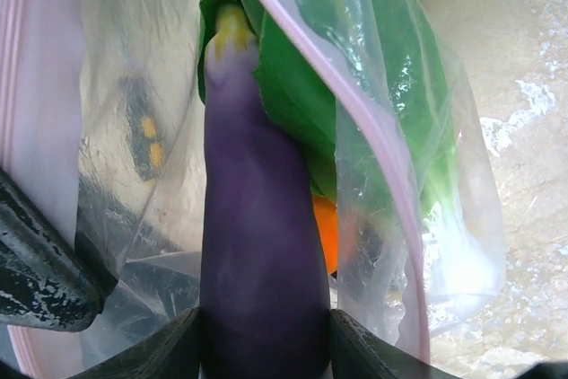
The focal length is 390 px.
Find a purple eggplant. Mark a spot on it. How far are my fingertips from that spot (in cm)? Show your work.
Where the fingertips would meet: pixel (266, 316), depth ~ 14.6 cm
Purple eggplant: pixel (264, 285), depth ~ 12.9 cm
Ahead = object depth - fingertip depth = 12.9 - 14.6 = -1.7 cm
Right of the fingertips ~ 0.0 cm
Down from the fingertips ~ -1.5 cm
Straight-line distance = sqrt(ahead**2 + right**2 + down**2) = sqrt((-1.7)**2 + 0.0**2 + (-1.5)**2) = 2.3 cm
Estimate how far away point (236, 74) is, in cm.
14.8
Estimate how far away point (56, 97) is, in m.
0.07
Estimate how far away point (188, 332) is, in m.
0.11
